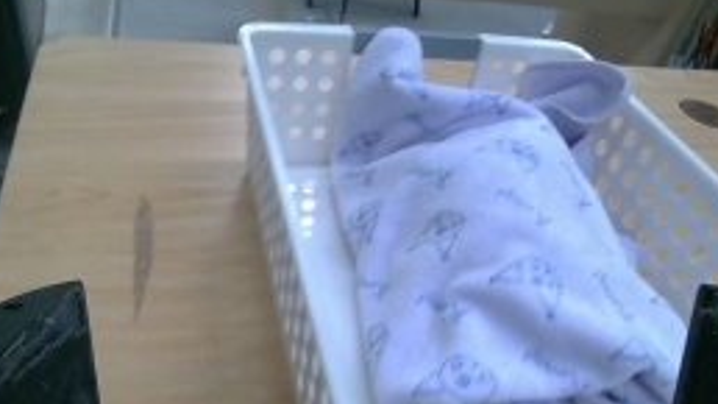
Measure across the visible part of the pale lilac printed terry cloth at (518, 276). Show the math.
Real size ~ 12.5 cm
Endpoints: (361, 315), (626, 250)
Size in pixels = sqrt((626 - 361)**2 + (315 - 250)**2) = 273 px
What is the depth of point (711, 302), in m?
0.084
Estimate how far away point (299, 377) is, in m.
0.240
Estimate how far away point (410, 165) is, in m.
0.304
